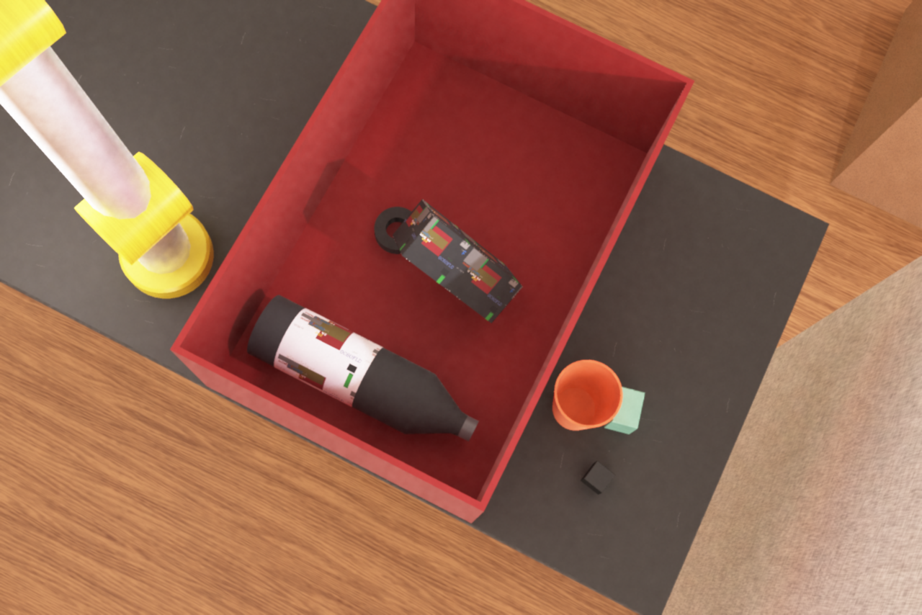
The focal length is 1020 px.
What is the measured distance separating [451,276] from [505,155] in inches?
10.42

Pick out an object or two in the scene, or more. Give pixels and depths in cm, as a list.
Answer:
- block (598, 477): 133.5 cm
- cup (586, 395): 138.9 cm

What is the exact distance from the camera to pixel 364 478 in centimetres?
205.6

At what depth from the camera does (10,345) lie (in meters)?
2.090

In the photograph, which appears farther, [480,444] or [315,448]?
[315,448]

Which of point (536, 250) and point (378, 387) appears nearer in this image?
point (378, 387)

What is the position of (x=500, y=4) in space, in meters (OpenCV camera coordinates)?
(0.051, -0.394, 1.322)

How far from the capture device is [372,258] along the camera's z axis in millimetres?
1426

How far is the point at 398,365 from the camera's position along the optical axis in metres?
1.307

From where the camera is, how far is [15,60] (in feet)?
3.041

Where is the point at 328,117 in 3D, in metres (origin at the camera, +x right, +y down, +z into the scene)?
(-0.168, -0.240, 1.285)

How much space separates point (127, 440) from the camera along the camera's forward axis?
2.051m

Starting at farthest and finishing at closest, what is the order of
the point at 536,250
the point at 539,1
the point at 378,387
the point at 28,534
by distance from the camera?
the point at 539,1, the point at 28,534, the point at 536,250, the point at 378,387

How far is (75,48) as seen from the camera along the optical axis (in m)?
1.490

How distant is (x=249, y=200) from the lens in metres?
1.442

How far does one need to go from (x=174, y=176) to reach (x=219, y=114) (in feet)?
0.368

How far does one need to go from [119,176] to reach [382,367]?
0.394m

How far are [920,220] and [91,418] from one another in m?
1.816
